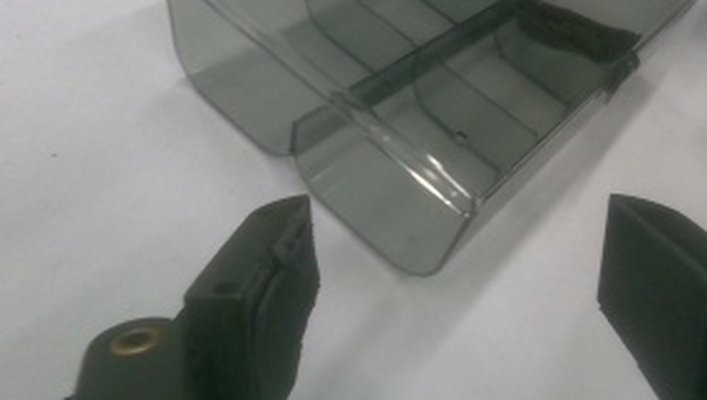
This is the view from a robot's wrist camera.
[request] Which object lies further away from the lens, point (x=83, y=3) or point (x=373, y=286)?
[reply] point (x=83, y=3)
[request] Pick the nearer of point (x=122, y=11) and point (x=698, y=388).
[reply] point (x=698, y=388)
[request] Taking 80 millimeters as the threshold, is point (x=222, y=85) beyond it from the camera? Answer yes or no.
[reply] Yes.
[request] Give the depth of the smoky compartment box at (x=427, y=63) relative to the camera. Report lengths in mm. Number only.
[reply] 202
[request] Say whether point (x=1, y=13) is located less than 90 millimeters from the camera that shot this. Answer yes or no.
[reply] No.
